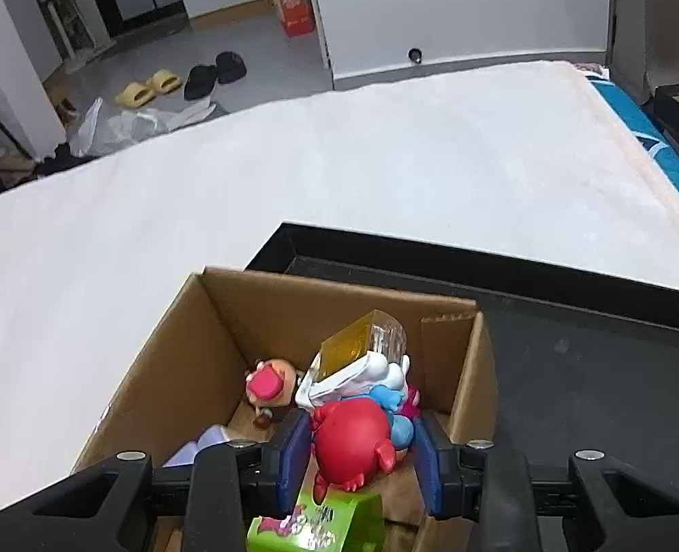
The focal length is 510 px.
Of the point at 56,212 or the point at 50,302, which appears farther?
the point at 56,212

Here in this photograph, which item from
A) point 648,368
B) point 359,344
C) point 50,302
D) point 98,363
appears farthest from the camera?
point 50,302

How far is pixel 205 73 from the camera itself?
1818 mm

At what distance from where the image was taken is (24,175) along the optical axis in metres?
1.522

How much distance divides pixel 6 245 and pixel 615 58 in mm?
1704

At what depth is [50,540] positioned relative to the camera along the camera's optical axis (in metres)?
0.055

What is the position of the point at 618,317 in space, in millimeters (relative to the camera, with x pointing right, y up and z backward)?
(184, -26, -299)

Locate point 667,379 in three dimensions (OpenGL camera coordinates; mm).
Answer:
(202, -62, -262)

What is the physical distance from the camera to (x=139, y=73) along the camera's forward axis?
2220 mm

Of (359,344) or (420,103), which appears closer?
(359,344)

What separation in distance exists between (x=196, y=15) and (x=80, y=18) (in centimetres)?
99.2

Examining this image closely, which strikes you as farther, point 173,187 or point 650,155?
point 173,187

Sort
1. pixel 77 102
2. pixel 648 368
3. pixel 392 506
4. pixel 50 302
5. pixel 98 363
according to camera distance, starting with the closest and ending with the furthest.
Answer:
pixel 392 506, pixel 648 368, pixel 98 363, pixel 50 302, pixel 77 102

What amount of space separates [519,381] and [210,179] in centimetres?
38.2

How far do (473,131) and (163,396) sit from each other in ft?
1.277

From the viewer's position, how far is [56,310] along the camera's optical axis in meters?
0.439

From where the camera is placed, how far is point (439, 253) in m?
0.340

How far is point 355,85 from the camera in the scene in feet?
5.094

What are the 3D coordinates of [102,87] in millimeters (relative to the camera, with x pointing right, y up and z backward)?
(-1203, 960, -2249)

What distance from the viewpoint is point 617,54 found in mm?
1355

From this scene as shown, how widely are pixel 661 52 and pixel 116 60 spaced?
9.002 ft

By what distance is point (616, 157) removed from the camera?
1.351 ft

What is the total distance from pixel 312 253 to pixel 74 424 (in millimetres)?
232
